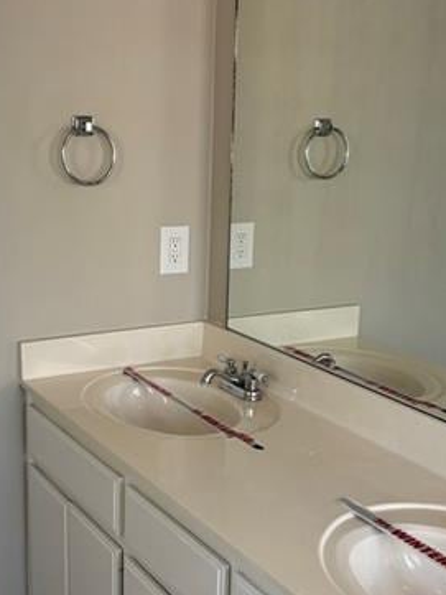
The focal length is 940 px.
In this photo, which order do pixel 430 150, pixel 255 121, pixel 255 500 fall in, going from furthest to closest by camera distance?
pixel 255 121, pixel 430 150, pixel 255 500

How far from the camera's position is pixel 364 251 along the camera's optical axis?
2205 millimetres

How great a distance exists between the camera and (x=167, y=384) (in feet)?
7.89

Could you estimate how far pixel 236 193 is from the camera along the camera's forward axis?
2.45 meters

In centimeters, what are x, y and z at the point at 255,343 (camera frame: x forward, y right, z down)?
(240, 8, 12)

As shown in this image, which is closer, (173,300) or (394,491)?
(394,491)

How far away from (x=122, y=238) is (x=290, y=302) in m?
0.46

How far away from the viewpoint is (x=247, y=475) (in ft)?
5.96

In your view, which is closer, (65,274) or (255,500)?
(255,500)

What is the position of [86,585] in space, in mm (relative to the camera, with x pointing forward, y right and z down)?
(2118, -312, 659)

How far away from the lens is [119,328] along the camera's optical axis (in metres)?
2.46

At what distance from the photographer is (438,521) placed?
5.42 ft

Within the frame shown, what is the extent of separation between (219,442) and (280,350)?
397mm

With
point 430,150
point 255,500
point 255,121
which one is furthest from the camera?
point 255,121

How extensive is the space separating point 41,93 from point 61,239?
0.35m

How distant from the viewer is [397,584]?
5.13 ft

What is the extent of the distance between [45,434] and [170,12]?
3.58 feet

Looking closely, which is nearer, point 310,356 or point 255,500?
point 255,500

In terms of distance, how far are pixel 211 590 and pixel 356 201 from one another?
1009mm

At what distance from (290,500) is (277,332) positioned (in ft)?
2.33

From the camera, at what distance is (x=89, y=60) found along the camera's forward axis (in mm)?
2280

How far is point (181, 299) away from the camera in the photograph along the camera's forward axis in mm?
2556

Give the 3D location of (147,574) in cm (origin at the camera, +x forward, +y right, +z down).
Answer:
(185, -15, 55)
